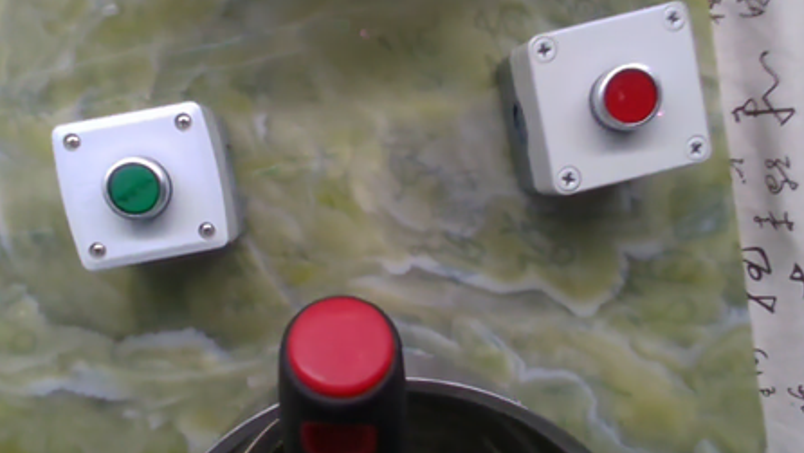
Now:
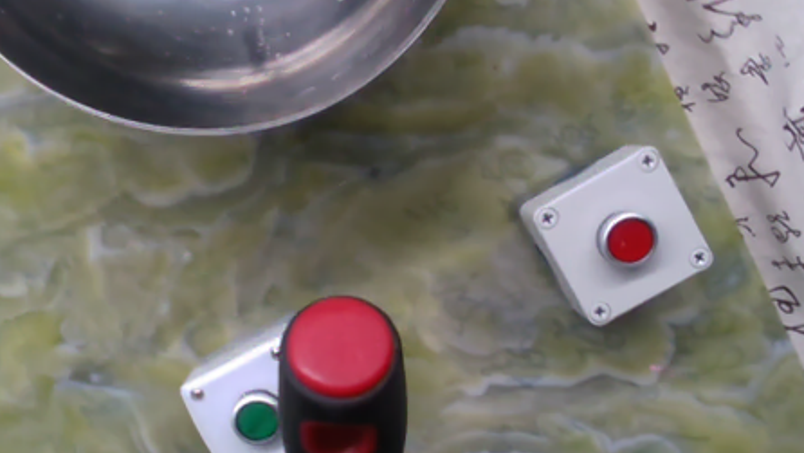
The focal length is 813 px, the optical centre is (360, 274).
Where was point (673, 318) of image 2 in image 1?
[632, 248]
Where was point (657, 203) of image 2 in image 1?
[670, 67]
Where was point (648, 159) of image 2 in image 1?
[674, 17]
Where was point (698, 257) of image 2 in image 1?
[695, 147]
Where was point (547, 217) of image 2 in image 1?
[543, 49]
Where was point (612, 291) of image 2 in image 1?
[590, 159]
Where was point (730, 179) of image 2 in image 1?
[737, 112]
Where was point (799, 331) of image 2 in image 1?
[761, 302]
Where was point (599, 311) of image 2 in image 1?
[568, 178]
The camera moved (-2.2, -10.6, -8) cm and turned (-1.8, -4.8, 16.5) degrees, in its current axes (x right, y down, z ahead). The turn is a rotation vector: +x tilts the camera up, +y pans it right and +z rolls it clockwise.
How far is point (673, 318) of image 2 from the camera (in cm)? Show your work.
In image 1: (632, 248)
Lens distortion: small
With the camera's turn undone = (632, 248) rotated by (1.8, 4.8, -16.5) degrees = (687, 133)
Disparity in y = 133 - 318 = -185 px
Pixels from centre = 133 - 274 = -141 px
Depth = (focal length * move down - pixels from centre * move ahead) / disparity = (813 * (-10.6) - (-141) * (-8)) / (-185) = (-8617.8 - 1128) / (-185) = -9745.8 / (-185) = 52.7 cm
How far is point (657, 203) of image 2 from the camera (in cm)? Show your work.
In image 1: (670, 67)
Lens distortion: small
With the camera's turn undone = (670, 67) rotated by (1.8, 4.8, -16.5) degrees = (674, -61)
Disparity in y = -61 - 203 = -264 px
Pixels from centre = -61 - 274 = -335 px
Depth = (focal length * move down - pixels from centre * move ahead) / disparity = (813 * (-10.6) - (-335) * (-8)) / (-264) = (-8617.8 - 2680) / (-264) = -11297.8 / (-264) = 42.8 cm
